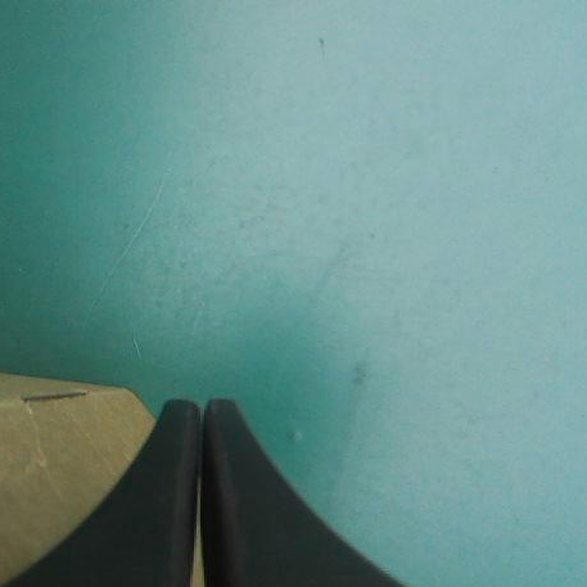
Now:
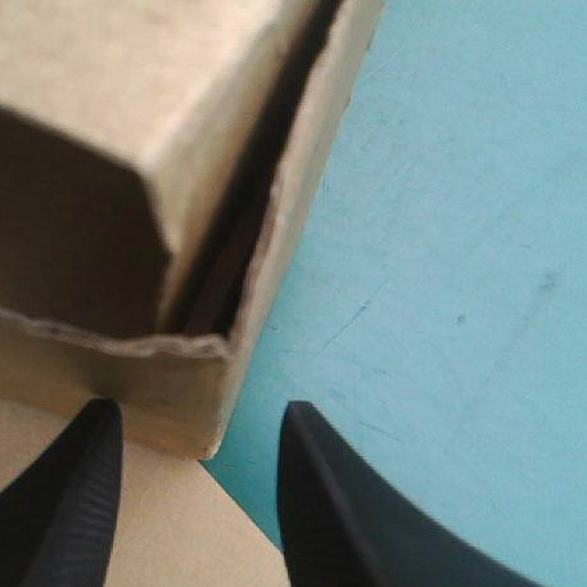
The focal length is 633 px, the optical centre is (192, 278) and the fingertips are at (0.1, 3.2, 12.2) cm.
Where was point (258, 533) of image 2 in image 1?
out of view
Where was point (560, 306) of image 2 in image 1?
[375, 393]
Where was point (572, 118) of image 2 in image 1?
[335, 205]
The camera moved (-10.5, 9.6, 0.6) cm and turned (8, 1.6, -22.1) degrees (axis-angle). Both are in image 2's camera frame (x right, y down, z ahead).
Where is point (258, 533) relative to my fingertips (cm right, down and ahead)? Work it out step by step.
Match in image 1: out of view, so can't triangulate
Depth by eye ≈ 21.8 cm
Right of the camera = (x - centre x) · depth / focal length = (258 - 192) · 21.8 / 633 = 2.3 cm
Down from the camera = (y - centre y) · depth / focal length = (533 - 278) · 21.8 / 633 = 8.8 cm
From the fingertips = (right, down, depth) - fingertips = (2.3, 8.8, 21.8) - (0.1, 3.2, 12.2) = (2.2, 5.6, 9.6) cm
Between the fingers? no
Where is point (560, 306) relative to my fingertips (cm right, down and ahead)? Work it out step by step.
Match in image 1: (375, 393)
Lens distortion: small
Corrected for the turn = (375, 393) rotated by (-8, -1.6, 22.1) degrees = (288, 544)
Disparity in x = 288 - 560 = -272 px
Pixels from centre = 288 - 192 = 96 px
Depth = (focal length · move right - pixels from centre · move ahead) / disparity = (633 · (-10.5) - 96 · 0.6) / (-272) = (-6646.5 - 57.6) / (-272) = -6704.1 / (-272) = 24.6 cm
Right of the camera ≈ 14.1 cm
Down from the camera ≈ 1.1 cm
From the fingertips = (right, down, depth) - fingertips = (14.1, 1.1, 24.6) - (0.1, 3.2, 12.2) = (14.0, -2.1, 12.4) cm
Between the fingers? no
